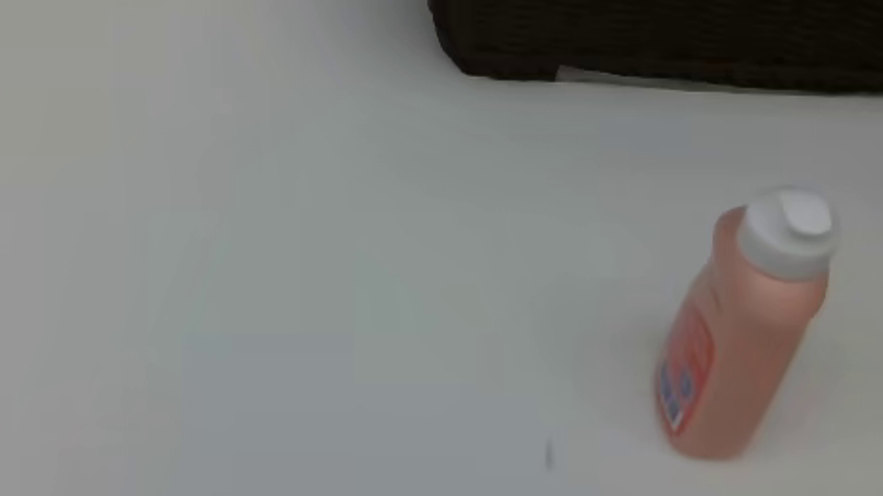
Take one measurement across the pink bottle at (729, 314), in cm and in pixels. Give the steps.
Real span ≈ 3.9 cm
Endpoints: (687, 296), (798, 344)
Span in pixels = √((798 - 687)² + (344 - 296)²) = 121 px
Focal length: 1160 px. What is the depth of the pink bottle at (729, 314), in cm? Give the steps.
Depth = focal length · real span / span in pixels = 1160 · 3.9 / 121 = 37.4 cm
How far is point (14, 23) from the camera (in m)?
0.550
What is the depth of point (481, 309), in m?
0.453
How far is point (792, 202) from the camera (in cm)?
33.3
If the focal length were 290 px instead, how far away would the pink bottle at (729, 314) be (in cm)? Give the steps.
Depth = focal length · real span / span in pixels = 290 · 3.9 / 121 = 9.3 cm
